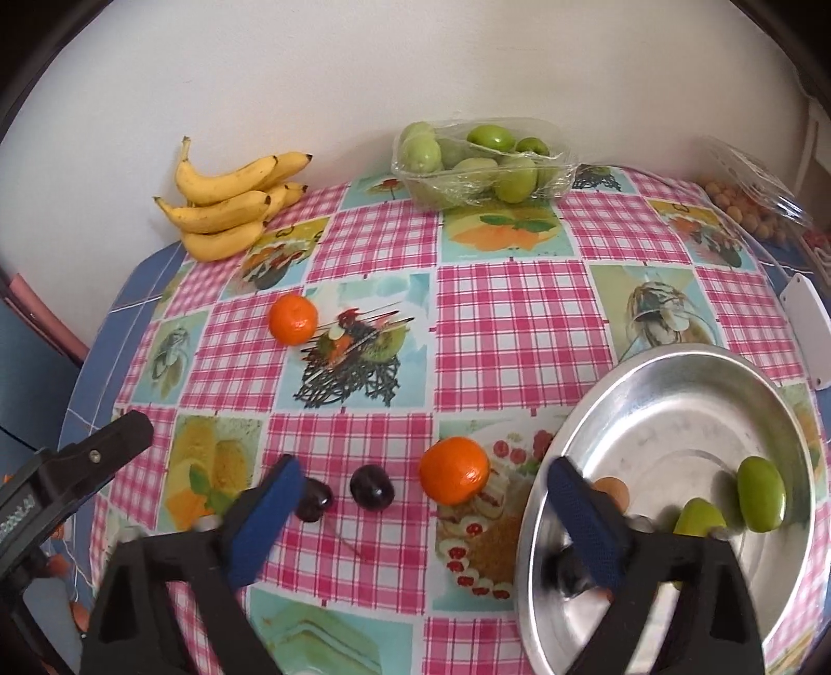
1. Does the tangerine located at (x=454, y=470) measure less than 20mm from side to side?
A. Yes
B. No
B
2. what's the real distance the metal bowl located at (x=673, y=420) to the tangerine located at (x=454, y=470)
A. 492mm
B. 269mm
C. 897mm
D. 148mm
D
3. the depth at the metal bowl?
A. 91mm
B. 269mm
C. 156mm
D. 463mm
C
